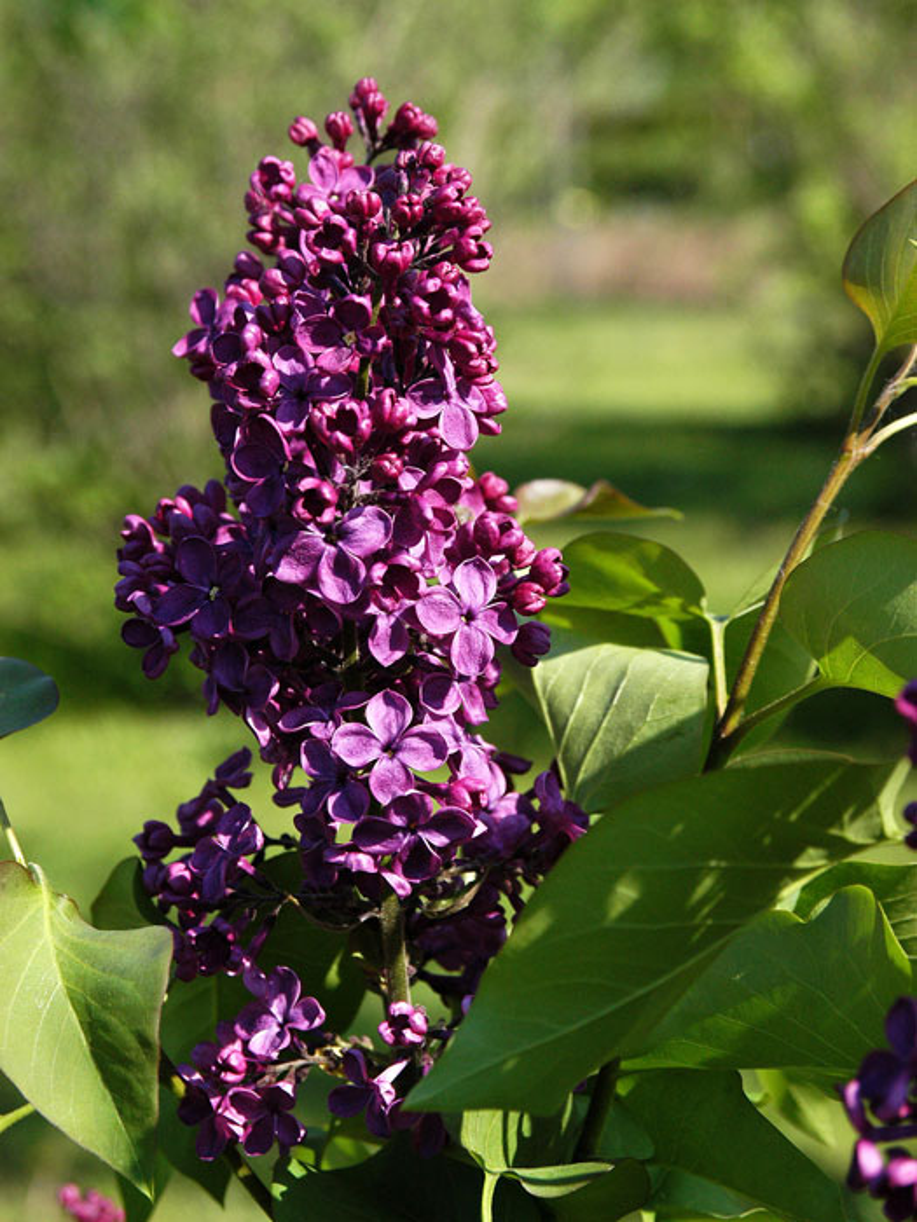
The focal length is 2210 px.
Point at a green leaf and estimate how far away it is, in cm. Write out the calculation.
Position in the image: (647, 919)
Endpoints: (413, 1107), (839, 758)
Span in the image = √((839 − 413)² + (1107 − 758)²) = 551 px
True span ≈ 8.5 cm
Depth = focal length × true span / span in the image = 2210 × 8.5 / 551 = 34.1 cm
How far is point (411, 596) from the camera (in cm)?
38.5
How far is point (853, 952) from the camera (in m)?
0.37
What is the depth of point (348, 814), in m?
0.38
